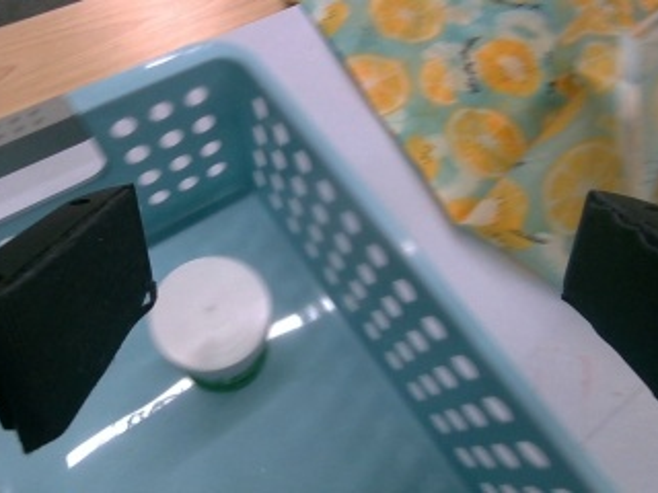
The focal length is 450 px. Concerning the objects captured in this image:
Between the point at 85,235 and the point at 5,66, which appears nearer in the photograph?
the point at 85,235

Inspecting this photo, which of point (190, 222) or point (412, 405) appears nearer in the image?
point (412, 405)

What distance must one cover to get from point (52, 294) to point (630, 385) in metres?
0.242

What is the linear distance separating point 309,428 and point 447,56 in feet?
0.773

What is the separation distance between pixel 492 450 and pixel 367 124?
0.608 ft

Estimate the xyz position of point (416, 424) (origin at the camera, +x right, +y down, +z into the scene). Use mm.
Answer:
(38, 76, 191)

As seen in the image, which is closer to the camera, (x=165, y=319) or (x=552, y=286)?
(x=165, y=319)

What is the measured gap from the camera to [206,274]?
0.155 metres

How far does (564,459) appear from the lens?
0.117 metres

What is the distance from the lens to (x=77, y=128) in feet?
0.508

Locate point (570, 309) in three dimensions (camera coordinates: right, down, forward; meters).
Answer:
(0.121, 0.031, 0.223)

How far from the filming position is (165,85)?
16.3cm

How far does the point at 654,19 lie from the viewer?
0.190m

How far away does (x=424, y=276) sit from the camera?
0.134 metres

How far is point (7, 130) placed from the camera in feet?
0.476

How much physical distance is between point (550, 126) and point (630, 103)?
34 millimetres

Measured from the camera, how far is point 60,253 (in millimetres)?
65
